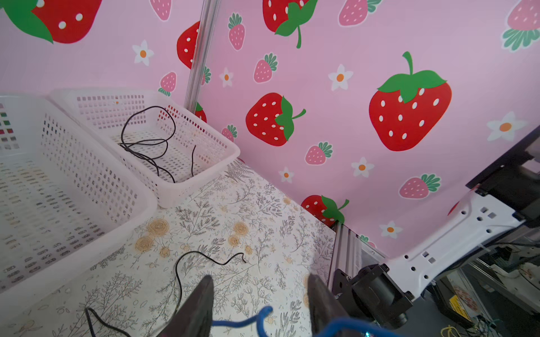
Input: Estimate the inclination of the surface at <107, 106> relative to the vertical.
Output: Approx. 13°.
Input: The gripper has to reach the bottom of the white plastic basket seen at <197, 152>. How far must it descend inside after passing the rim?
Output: Approx. 9.9 centimeters.
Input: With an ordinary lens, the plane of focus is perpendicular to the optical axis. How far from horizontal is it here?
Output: Approx. 62°.
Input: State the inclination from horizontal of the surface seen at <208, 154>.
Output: Approx. 77°.
